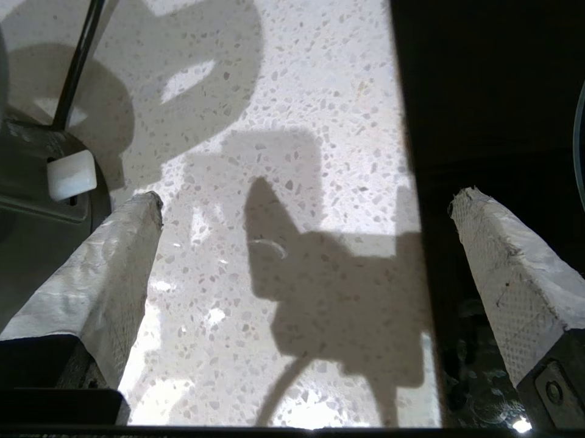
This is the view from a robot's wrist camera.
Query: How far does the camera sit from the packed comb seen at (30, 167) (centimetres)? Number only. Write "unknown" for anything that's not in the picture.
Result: unknown
